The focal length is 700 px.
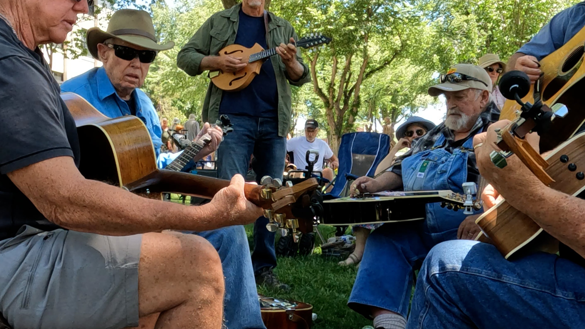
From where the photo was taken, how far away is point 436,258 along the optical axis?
2170 mm

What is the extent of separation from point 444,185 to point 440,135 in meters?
0.65

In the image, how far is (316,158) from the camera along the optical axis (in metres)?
3.09

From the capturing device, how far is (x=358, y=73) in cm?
3129

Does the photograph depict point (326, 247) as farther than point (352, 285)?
Yes

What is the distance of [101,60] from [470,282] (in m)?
3.17

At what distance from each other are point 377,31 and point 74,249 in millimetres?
22972

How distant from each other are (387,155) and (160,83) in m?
33.5

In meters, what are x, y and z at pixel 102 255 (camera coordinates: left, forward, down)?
(0.58, 2.14, 0.28)

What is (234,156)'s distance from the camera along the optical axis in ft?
18.4

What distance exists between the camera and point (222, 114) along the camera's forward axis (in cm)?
570

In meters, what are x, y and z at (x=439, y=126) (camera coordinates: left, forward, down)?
(-1.04, 4.96, -0.27)

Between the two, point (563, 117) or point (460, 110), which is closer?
point (563, 117)

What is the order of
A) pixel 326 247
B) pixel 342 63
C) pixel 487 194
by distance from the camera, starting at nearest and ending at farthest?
1. pixel 487 194
2. pixel 326 247
3. pixel 342 63

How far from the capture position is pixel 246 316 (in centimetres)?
351

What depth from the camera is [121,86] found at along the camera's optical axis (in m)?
4.22

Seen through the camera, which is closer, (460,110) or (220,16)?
(460,110)

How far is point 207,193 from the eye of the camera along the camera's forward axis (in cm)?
297

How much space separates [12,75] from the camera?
6.69 feet

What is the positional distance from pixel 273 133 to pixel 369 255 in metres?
2.01

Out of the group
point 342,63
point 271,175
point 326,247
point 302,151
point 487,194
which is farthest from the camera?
point 342,63

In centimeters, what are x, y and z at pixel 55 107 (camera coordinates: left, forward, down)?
(72, 211, -17)

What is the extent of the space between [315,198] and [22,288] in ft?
3.00
